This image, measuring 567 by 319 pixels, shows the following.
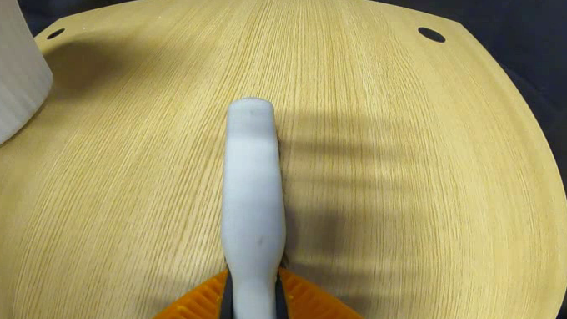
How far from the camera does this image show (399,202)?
6.78 inches

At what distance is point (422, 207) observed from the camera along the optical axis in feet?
0.558

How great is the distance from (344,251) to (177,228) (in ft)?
0.348

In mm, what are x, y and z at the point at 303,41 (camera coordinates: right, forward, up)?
(27, 270, 148)

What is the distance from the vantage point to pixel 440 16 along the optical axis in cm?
37.3

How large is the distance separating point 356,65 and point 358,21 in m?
0.122

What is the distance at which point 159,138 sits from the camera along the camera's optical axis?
0.192m

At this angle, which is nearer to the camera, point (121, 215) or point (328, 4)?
point (121, 215)

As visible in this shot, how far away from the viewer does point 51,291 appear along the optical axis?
0.373 ft

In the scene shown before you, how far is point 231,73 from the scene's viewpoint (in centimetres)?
23.6

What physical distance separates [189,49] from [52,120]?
0.585 ft

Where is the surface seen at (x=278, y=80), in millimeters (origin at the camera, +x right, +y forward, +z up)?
(-3, 232, 81)

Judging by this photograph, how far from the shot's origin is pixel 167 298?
0.418ft

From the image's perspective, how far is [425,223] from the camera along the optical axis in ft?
0.536

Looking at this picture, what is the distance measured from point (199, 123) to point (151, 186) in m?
0.069

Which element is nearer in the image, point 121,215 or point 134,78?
point 121,215

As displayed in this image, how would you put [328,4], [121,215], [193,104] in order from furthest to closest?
[328,4], [193,104], [121,215]
